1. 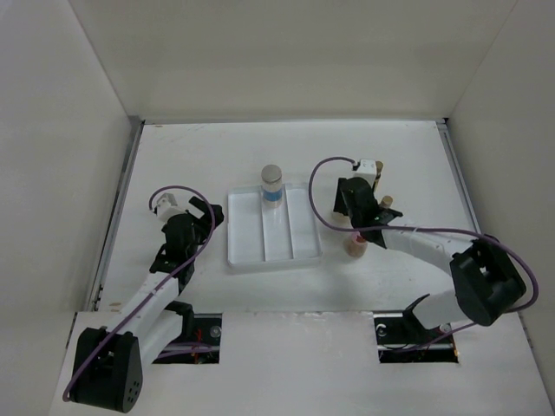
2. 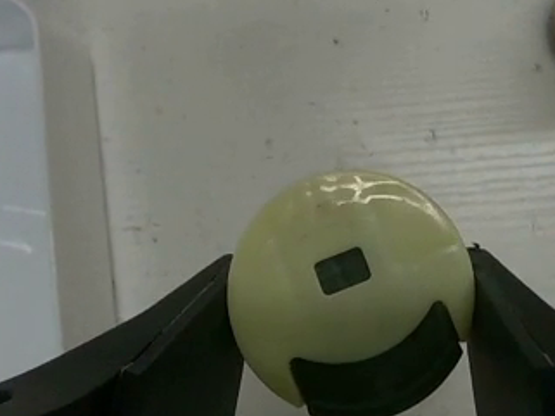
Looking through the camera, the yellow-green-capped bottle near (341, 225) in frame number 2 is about 11.9 cm away.
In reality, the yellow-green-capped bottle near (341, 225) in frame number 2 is 4.4 cm wide.
